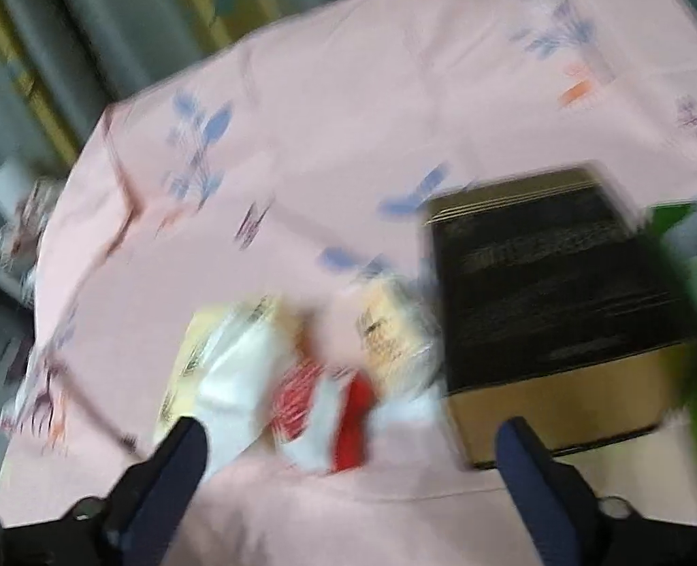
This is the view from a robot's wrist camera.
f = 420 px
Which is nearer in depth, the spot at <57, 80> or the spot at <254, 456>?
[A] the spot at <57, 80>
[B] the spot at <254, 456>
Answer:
[B] the spot at <254, 456>
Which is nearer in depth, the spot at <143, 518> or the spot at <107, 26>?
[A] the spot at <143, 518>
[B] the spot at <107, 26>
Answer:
[A] the spot at <143, 518>
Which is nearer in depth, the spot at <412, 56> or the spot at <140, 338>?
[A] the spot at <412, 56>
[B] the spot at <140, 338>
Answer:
[B] the spot at <140, 338>
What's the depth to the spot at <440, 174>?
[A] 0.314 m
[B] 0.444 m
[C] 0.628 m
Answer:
[B] 0.444 m
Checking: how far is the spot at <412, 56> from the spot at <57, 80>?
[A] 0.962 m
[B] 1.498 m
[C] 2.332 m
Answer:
[A] 0.962 m
